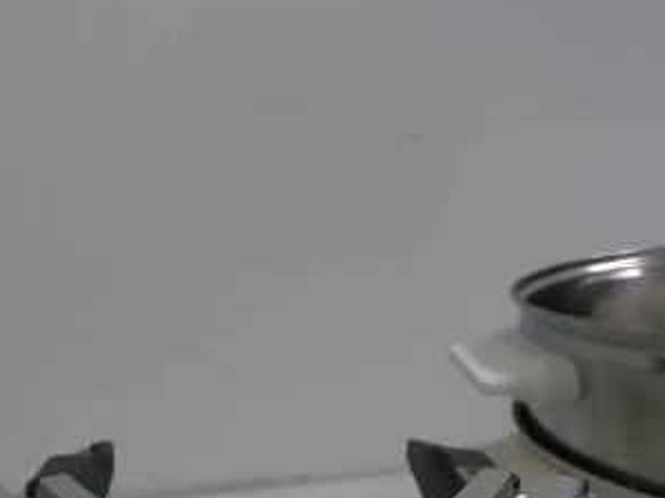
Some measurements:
Query: Give the depth of the point at (610, 63) relative to the camera.
Result: Roughly 71.6 cm from the viewpoint.
Query: What's the depth of the point at (379, 16) in this frame?
Result: Roughly 67.8 cm.
Query: What depth does the camera see the point at (45, 130) at?
Result: That's 64.3 cm.
Query: What's the range from the camera to the point at (443, 434)?
Result: 73.1 cm.
Query: Would you say the point at (107, 18) lies more than 200 cm from where the camera is?
Result: No.
Query: What distance is the point at (554, 27) from the camera at?
Result: 70.4 cm or so.
Query: Estimate the distance between the camera and the point at (661, 187).
Result: About 73.8 cm.
Query: What's the 3D distance the point at (661, 187) to the point at (107, 18)?
Result: Looks like 53.6 cm.
